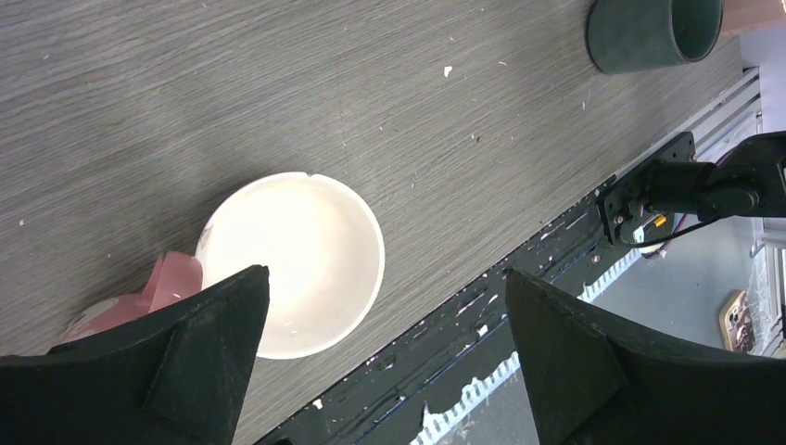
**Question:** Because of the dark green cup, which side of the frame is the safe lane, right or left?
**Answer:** left

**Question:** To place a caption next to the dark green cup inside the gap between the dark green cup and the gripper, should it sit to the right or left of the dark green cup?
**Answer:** left

